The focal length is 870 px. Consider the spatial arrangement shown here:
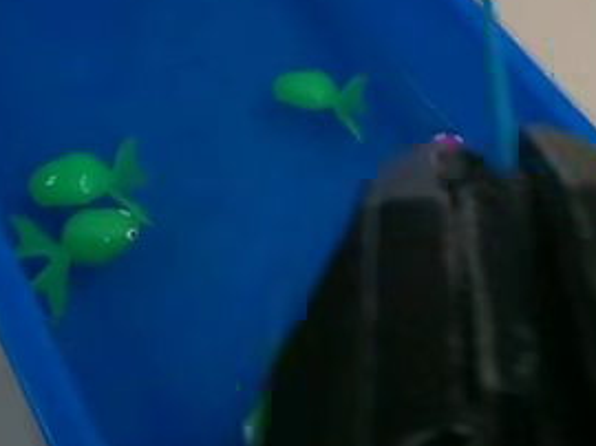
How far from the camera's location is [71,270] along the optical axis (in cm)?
27.3

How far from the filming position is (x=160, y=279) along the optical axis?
27.3 centimetres

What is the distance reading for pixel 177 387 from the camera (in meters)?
0.257

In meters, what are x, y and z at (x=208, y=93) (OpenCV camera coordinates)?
(-0.032, -0.047, 0.323)

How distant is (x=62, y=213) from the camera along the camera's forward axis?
0.283 m

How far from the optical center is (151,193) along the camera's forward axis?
29.1cm

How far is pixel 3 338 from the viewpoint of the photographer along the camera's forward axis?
0.226m

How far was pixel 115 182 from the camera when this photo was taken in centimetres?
28.9

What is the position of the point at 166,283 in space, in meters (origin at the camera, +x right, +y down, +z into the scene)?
(-0.038, 0.018, 0.273)

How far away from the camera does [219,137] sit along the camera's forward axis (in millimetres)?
311

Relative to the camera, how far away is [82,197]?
0.920 ft

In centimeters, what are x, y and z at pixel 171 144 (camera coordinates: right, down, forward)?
(-4.2, -2.7, 30.5)
